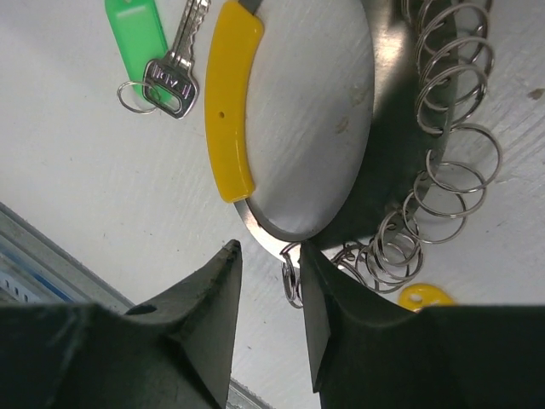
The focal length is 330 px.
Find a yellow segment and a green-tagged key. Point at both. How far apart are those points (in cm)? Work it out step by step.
Yellow segment: pixel (419, 296), depth: about 14.7 cm
Green-tagged key: pixel (134, 21), depth: about 13.4 cm
Offset across the image: about 16.7 cm
Depth offset = 14.7 - 13.4 = 1.3 cm
Distance = sqrt(offset across the image^2 + depth offset^2) = sqrt(16.7^2 + 1.3^2) = 16.8 cm
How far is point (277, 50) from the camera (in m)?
0.122
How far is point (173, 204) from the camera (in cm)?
17.7
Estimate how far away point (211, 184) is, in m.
0.161
